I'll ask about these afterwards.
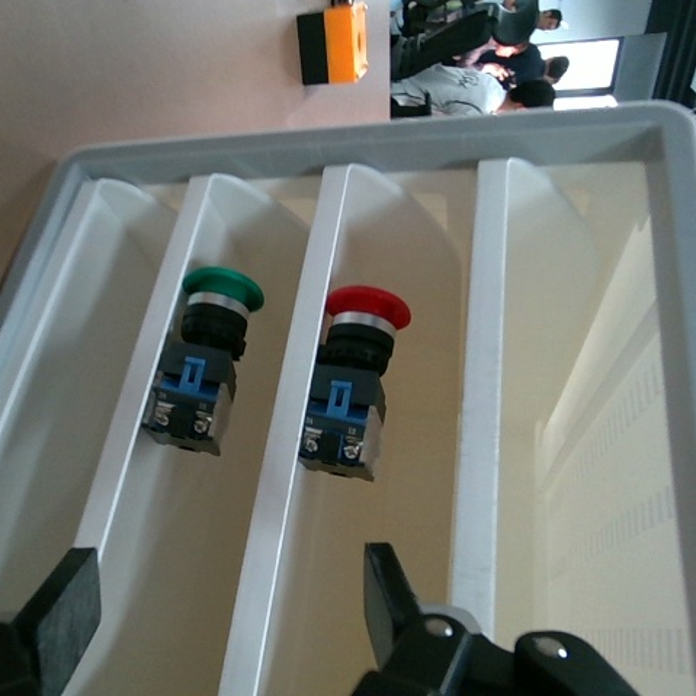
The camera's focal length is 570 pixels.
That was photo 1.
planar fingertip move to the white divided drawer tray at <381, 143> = 5.8 cm to the right, 14.4 cm up
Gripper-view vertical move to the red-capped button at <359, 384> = up
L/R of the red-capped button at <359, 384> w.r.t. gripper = right
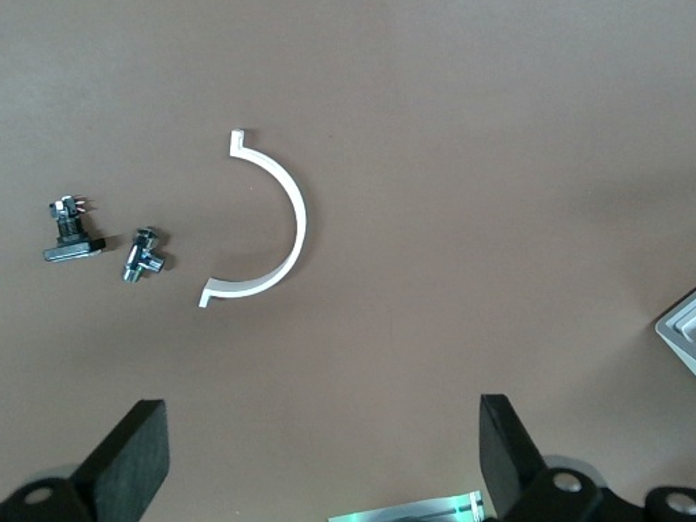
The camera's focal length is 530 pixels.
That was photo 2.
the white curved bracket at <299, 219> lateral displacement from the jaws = 5.2 cm to the left
